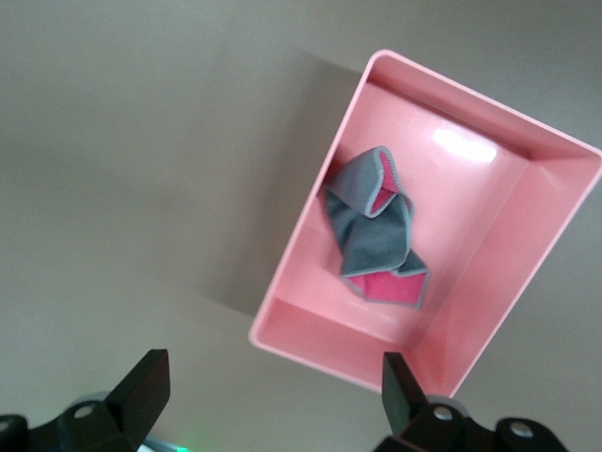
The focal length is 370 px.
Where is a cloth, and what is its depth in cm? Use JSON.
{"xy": [369, 207], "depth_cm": 37.0}
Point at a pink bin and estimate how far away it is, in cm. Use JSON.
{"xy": [496, 183], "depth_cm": 42.9}
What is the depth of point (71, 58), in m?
0.40
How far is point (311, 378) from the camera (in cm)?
51.9
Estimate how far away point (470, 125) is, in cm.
40.8
